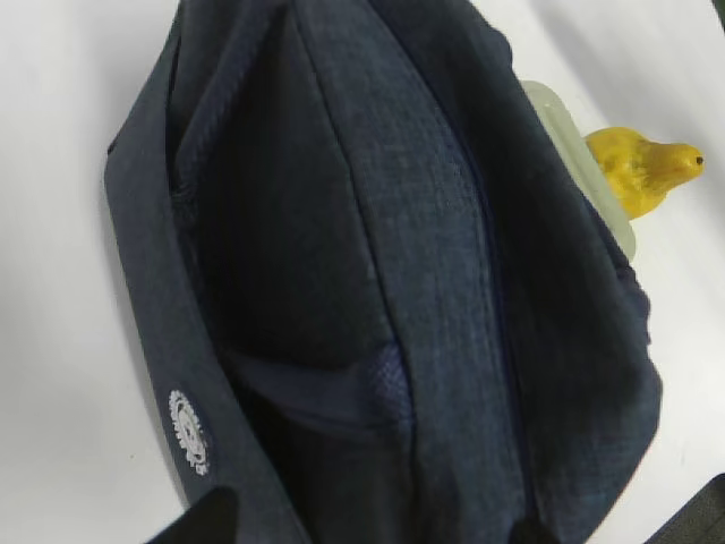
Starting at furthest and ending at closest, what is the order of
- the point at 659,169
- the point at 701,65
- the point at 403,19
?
1. the point at 701,65
2. the point at 659,169
3. the point at 403,19

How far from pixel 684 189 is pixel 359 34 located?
405mm

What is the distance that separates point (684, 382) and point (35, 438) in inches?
15.82

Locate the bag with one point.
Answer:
(374, 285)

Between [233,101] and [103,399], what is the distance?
0.170 metres

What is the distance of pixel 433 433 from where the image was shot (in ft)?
0.477

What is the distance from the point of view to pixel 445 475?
0.147m

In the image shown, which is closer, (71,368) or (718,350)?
(71,368)

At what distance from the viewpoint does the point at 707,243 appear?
17.80 inches

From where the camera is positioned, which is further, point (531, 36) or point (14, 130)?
point (531, 36)

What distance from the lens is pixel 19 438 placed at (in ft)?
0.814

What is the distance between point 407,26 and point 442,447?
0.398 ft

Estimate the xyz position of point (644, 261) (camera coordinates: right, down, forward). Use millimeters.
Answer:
(211, 6, 420)

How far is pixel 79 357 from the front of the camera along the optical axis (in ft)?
0.874

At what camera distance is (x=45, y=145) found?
0.960 feet

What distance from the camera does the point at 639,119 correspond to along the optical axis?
0.471 m

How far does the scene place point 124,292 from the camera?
28.3 cm

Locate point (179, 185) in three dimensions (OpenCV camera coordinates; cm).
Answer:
(-6.2, -2.3, 19.1)
